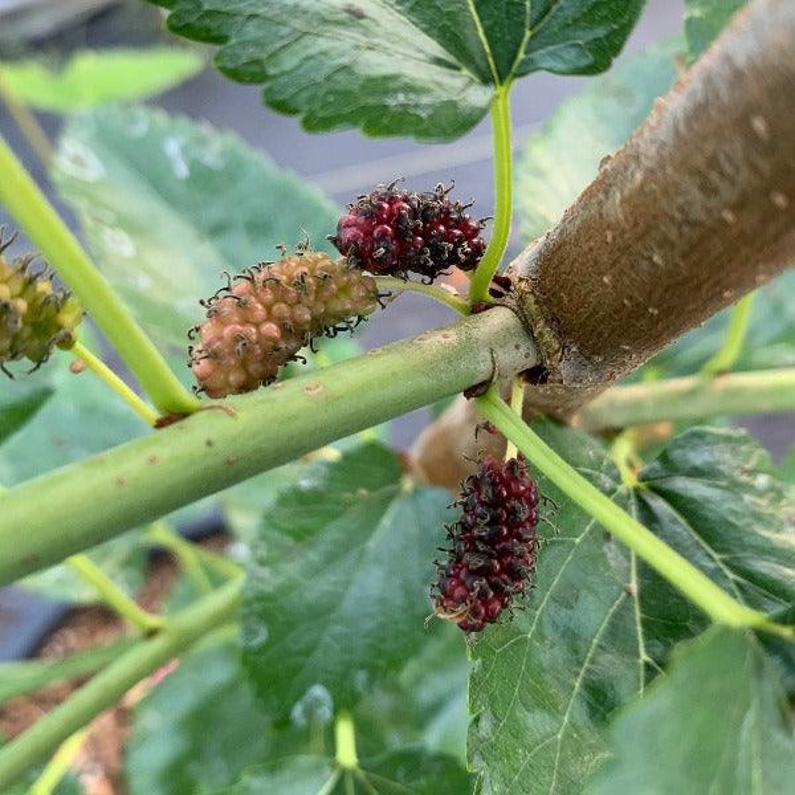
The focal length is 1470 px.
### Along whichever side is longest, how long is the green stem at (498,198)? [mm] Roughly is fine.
23 mm

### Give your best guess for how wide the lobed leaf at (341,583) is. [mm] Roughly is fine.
27 mm

